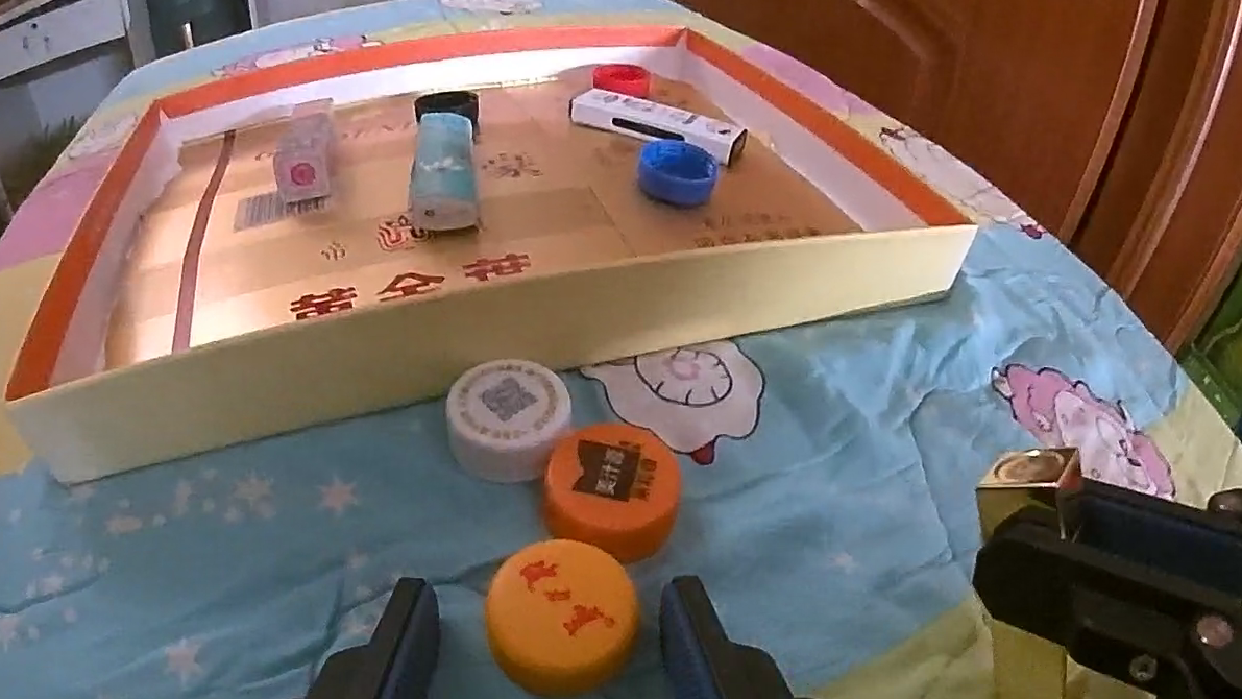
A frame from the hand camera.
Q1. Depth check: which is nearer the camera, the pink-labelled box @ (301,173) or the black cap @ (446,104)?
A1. Looks like the pink-labelled box.

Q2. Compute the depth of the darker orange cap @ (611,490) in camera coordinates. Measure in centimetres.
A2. I'd say 13.3 cm.

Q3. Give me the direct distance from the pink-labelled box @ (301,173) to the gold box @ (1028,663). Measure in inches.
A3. It comes to 10.3 in.

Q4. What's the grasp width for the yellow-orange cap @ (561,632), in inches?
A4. Probably around 1.1 in.

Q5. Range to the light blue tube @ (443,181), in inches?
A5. Somewhere near 8.0 in.

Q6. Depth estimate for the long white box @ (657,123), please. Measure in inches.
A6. Somewhere near 10.0 in.

